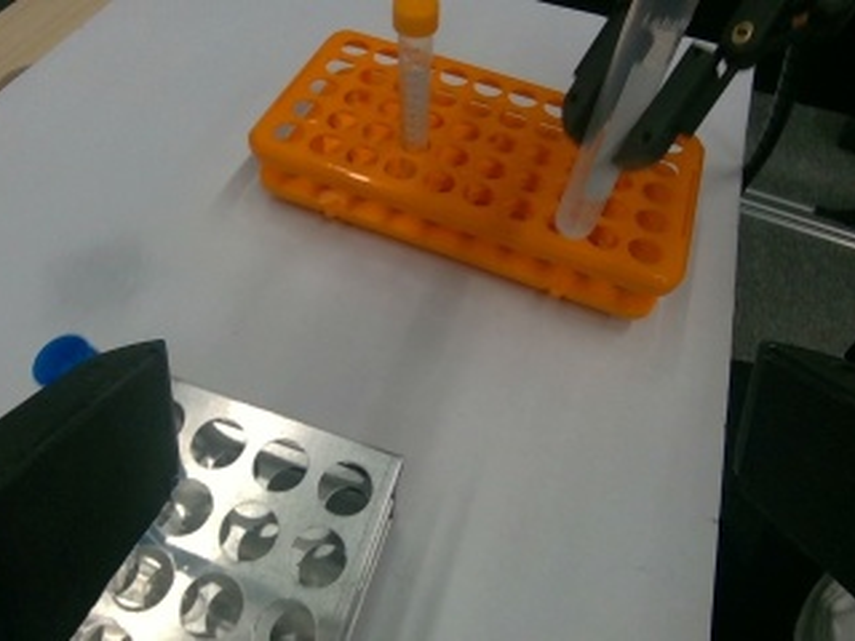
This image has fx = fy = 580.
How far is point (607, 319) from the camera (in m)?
0.328
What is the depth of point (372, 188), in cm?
31.0
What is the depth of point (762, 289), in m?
1.174
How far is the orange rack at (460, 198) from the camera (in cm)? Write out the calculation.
Physical size ≈ 24.2 cm
Opposite edges: (275, 100), (691, 239)
Apparent size = √((691 - 275)² + (239 - 100)²) = 439 px
Distance from the camera = focal length × physical size / apparent size = 580 × 24.2 / 439 = 32.0 cm
